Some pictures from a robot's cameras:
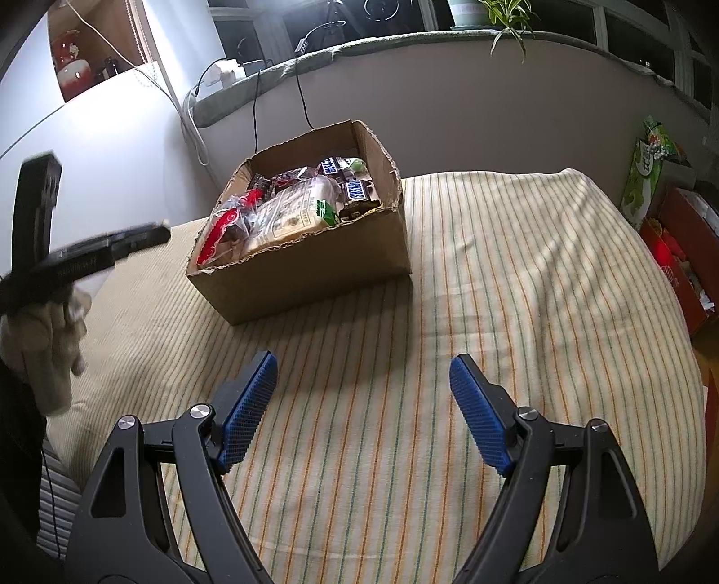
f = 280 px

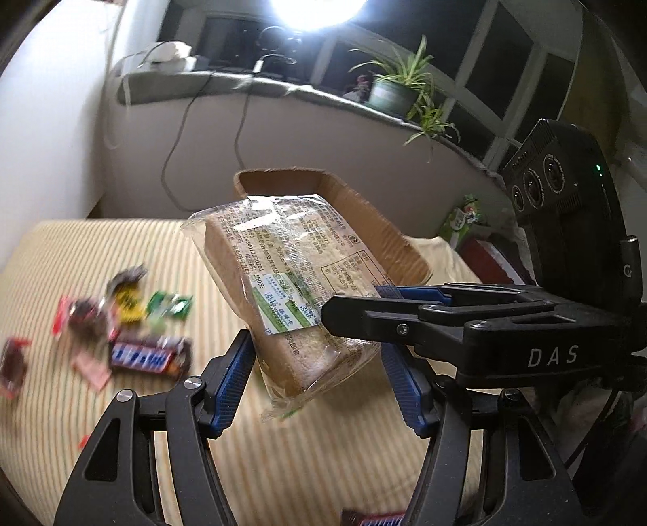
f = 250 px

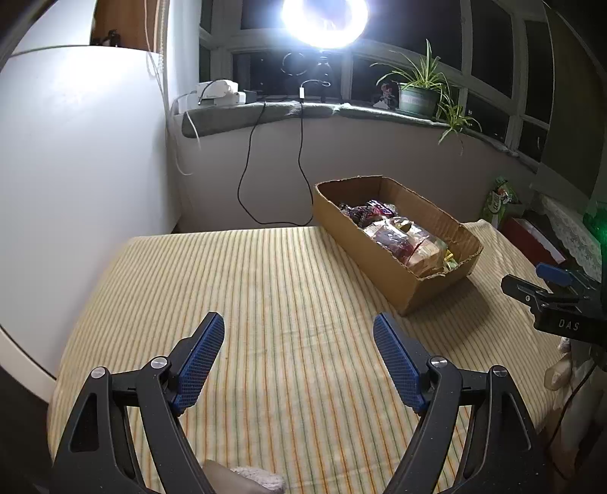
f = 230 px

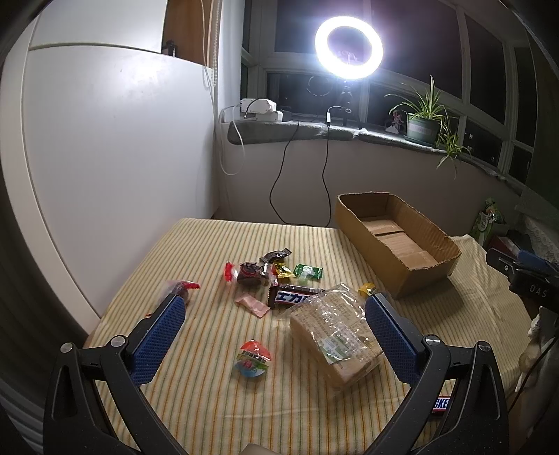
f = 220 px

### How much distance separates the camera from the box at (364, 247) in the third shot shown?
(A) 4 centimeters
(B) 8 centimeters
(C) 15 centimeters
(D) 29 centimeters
(D)

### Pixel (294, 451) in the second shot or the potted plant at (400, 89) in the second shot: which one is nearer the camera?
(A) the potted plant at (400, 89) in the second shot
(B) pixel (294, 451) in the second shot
(B)

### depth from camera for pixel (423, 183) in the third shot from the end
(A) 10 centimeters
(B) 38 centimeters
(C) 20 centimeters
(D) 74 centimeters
(D)

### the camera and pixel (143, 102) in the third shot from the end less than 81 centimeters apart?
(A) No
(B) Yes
(B)

